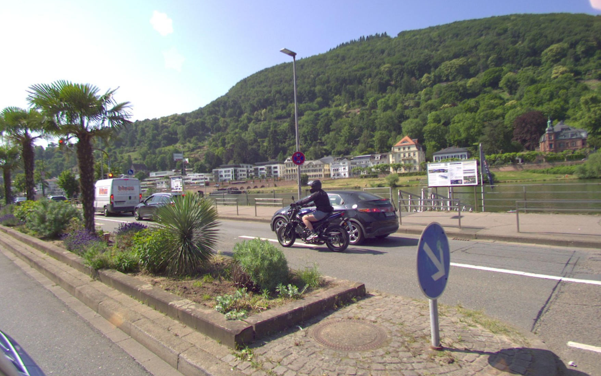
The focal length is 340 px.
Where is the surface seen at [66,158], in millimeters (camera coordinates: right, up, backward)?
(-5623, 699, -7972)

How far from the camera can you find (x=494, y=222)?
1158 cm

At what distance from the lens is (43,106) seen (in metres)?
7.65

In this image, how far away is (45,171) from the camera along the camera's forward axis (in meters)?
53.9

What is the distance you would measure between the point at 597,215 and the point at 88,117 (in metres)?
15.6

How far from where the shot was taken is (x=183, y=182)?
28.6m

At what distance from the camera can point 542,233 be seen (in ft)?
30.8

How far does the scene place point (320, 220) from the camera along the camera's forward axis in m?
8.08

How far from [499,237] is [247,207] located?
16.8 metres

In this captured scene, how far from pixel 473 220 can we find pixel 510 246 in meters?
3.98

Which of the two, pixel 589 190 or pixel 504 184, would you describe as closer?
pixel 589 190

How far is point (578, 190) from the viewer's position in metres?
12.2

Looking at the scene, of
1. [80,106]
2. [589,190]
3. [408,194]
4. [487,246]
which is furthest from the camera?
[408,194]

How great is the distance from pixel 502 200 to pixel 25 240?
1600 cm

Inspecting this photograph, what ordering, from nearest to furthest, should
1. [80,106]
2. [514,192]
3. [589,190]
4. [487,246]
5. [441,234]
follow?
[80,106], [487,246], [441,234], [589,190], [514,192]

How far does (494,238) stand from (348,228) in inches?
175

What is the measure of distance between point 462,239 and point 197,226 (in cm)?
1079

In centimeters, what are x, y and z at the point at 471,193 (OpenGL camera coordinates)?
(700, -23, -1435)

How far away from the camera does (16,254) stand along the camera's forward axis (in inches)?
311

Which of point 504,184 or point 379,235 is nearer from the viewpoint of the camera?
point 379,235

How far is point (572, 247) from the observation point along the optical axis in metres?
8.41

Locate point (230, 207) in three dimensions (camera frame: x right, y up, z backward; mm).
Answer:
(-5176, -1426, -25082)

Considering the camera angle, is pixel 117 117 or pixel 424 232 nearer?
pixel 117 117
